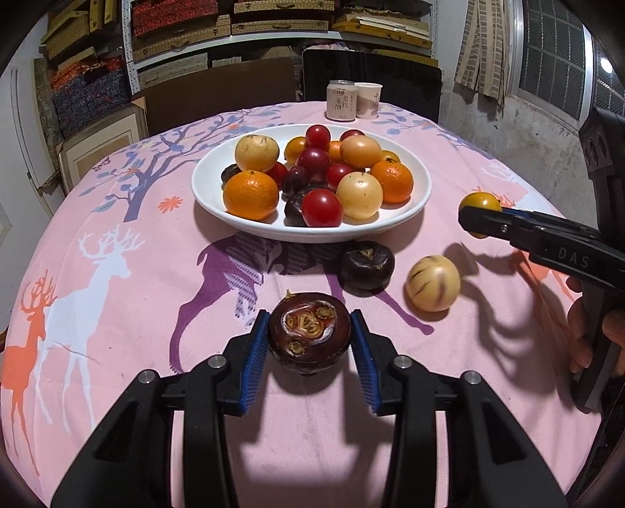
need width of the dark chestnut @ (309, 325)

0.036 m

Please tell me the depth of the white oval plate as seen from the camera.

0.237 m

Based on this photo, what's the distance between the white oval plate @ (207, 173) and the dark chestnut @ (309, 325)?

0.212 m

